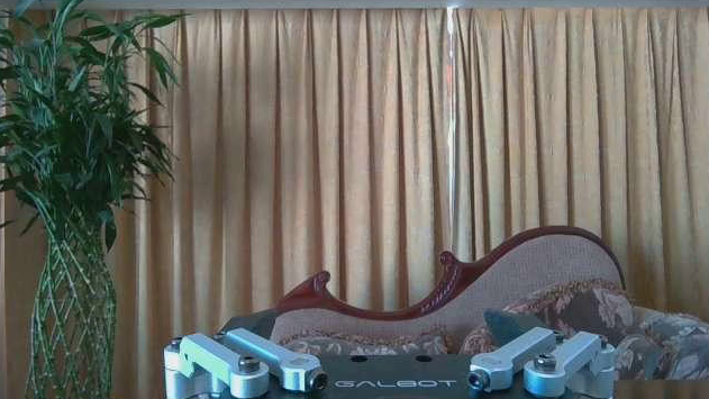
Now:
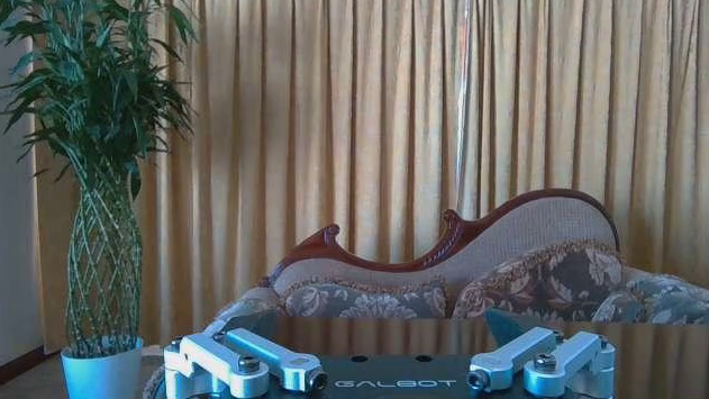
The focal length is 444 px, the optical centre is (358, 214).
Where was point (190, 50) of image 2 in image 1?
[171, 94]
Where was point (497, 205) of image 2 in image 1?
[493, 245]
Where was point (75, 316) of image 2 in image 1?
[37, 384]
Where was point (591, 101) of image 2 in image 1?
[581, 136]
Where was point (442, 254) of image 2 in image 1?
[440, 299]
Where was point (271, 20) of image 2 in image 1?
[255, 63]
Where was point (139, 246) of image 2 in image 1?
[113, 302]
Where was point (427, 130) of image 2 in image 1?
[417, 170]
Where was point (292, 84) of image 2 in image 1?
[277, 127]
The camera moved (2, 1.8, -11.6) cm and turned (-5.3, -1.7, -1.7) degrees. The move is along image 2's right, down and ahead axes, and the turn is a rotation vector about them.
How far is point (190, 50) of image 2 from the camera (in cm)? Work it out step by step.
Same point in image 1: (171, 94)
Lens distortion: small
With the camera's turn undone = (171, 94) rotated by (5.3, 1.7, 1.7) degrees = (185, 45)
Shift in x = 185 - 190 = -5 px, too small to triangulate
Depth by eye ≈ 259.0 cm
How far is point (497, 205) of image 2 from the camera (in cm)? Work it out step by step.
Same point in image 1: (493, 245)
Lens distortion: small
With the camera's turn undone = (493, 245) rotated by (5.3, 1.7, 1.7) degrees = (507, 208)
Shift in x = 507 - 497 = 10 px
Pixels from centre = 507 - 358 = 149 px
Depth = (focal length * move right - pixels from centre * move ahead) / shift = (444 * 2 - 149 * (-11.6)) / 10 = (888 - (-1728.4)) / 10 = 2616.4 / 10 = 261.6 cm
